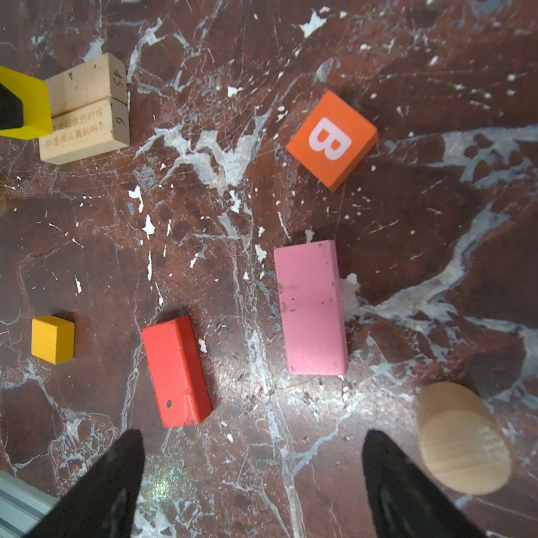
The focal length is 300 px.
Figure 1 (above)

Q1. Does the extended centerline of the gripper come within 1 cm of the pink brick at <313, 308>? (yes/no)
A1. No

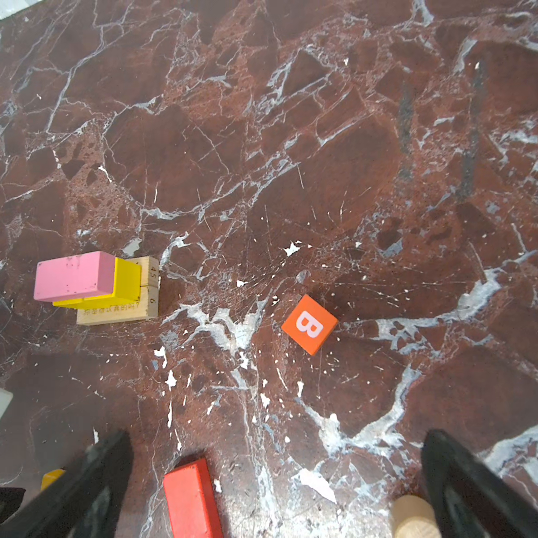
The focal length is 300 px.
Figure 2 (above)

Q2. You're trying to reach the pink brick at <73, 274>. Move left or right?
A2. Left

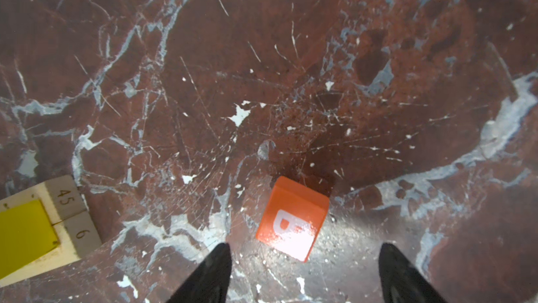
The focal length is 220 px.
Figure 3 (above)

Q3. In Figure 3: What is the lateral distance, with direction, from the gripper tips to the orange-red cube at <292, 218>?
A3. 0.4 cm left

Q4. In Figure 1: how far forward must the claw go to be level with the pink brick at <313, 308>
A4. 6.1 cm

